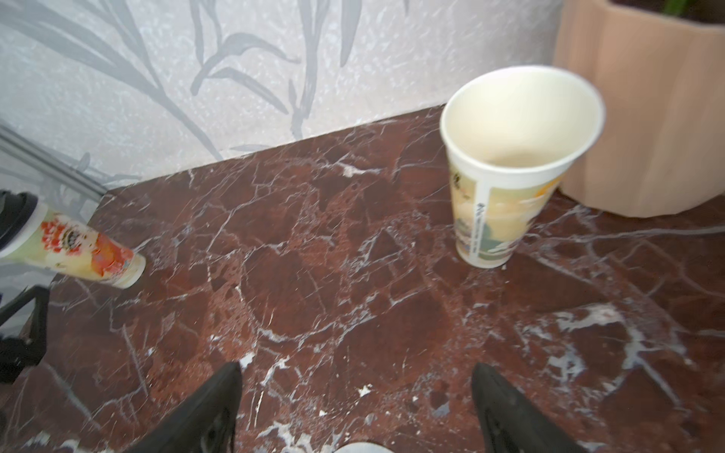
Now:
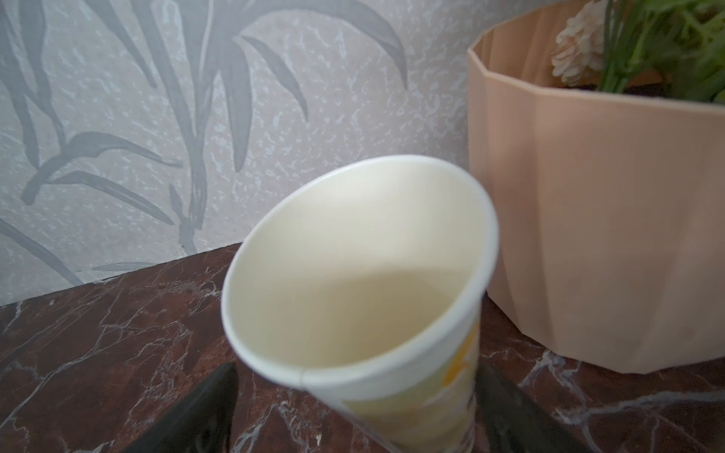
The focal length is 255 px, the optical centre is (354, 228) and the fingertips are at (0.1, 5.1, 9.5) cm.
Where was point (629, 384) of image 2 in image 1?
[631, 224]
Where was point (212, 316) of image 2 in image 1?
[329, 180]
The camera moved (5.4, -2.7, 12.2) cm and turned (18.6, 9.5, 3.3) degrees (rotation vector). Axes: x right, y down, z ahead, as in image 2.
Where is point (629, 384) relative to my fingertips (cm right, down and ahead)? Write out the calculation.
Match in image 1: (631, 224)
Lens distortion: small, but non-square pixels can throw off triangulation
Depth by eye ≈ 17.5 cm
Right of the camera ≈ 19.0 cm
Down from the camera ≈ 10.0 cm
Offset = (right, down, depth) − fingertips = (19.0, 10.0, 17.5) − (0.1, 5.1, 9.5) = (18.9, 4.9, 8.0) cm
Would closing now pinch that exact spot? no
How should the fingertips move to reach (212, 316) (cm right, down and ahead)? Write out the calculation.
Match in image 1: (329, 180)
Lens distortion: small
Corrected for the turn = (329, 180) rotated by (-18.6, -9.5, -3.3) degrees = (285, 266)
Disparity in x = 285 − 212 = 73 px
Pixels from centre = 285 − 354 = -69 px
Depth = (focal length × move right − pixels from centre × move ahead) ÷ disparity = (255 × 5.4 − (-69) × 12.2) ÷ 73 = (1377 − (-841.8)) ÷ 73 = 2218.8 ÷ 73 = 30.4 cm
Right of the camera ≈ -17.0 cm
Down from the camera ≈ 9.9 cm
Offset = (right, down, depth) − fingertips = (-17.0, 9.9, 30.4) − (0.1, 5.1, 9.5) = (-17.1, 4.8, 20.9) cm
Would closing now pinch that exact spot? no
